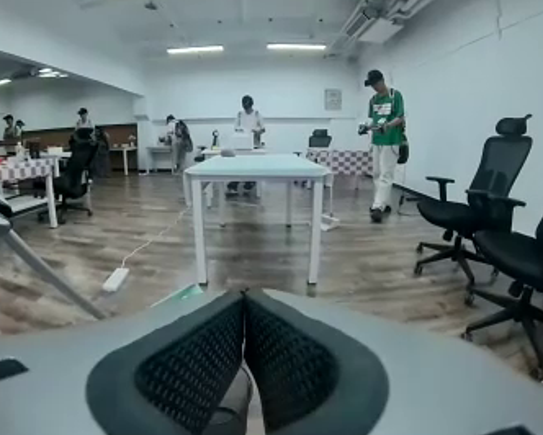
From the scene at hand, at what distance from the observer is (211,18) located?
3794mm

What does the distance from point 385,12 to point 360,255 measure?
12.228 ft

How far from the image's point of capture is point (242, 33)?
448.6 centimetres

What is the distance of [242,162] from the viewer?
5.663 ft

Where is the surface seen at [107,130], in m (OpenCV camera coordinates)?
(-4.360, -2.183, 5.413)

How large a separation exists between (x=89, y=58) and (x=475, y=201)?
570.5cm

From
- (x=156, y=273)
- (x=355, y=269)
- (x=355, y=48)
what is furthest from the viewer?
(x=355, y=48)

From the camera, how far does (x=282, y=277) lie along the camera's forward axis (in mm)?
1710

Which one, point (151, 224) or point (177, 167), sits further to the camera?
point (177, 167)

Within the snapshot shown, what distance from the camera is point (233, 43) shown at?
4.806m

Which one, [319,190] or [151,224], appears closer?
[319,190]

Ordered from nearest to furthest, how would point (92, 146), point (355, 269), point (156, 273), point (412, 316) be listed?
point (412, 316) < point (156, 273) < point (355, 269) < point (92, 146)

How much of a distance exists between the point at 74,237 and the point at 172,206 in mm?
1384

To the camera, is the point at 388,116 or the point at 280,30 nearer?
the point at 388,116

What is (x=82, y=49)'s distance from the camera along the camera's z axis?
288.5 cm

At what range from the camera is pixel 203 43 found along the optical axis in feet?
15.124

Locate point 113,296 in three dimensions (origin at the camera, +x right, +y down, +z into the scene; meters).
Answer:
(-0.924, 0.513, 1.322)

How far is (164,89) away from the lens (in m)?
5.419

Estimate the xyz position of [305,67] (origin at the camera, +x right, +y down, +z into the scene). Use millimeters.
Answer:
(927, -3736, 5509)

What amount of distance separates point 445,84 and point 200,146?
5.466 m

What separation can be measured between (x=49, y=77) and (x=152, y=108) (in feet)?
10.395

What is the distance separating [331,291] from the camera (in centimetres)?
154.4

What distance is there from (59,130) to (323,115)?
697.4cm
